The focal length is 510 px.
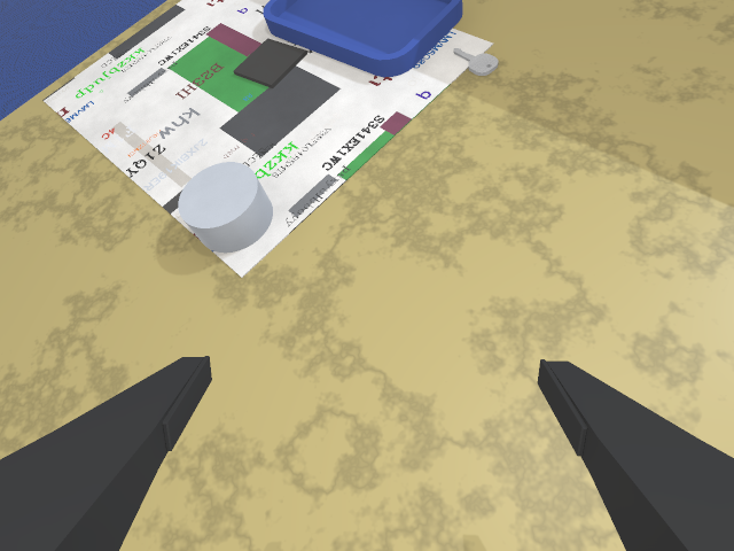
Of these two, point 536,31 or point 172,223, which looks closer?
point 172,223

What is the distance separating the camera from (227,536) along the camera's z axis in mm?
290

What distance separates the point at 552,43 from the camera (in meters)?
0.442

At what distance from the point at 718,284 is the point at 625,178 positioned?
9.3 centimetres

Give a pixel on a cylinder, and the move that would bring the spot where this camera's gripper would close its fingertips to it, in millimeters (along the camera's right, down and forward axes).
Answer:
(226,207), offset (-104, -75, 236)

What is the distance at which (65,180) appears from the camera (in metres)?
0.480

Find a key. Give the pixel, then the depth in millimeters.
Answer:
[478, 62], 442 millimeters

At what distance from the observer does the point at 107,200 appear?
45.4 centimetres

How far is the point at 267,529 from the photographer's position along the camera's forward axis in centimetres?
28.7

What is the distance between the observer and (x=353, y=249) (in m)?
0.373

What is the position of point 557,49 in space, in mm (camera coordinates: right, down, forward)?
(162, -191, 436)

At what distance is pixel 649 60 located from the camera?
409mm

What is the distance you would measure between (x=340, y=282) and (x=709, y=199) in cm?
25.0

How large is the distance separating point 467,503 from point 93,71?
1.878 ft

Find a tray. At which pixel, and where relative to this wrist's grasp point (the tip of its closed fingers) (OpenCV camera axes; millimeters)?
[365,30], offset (-4, -262, 360)

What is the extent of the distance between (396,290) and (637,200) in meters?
0.173

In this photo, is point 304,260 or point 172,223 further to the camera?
point 172,223

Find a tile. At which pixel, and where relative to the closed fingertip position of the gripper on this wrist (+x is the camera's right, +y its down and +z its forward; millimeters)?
(270, 62), offset (-96, -232, 363)

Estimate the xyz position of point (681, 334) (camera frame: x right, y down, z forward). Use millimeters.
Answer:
(181, 34, 296)

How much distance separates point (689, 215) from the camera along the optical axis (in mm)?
333

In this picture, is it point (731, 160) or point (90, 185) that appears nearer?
point (731, 160)
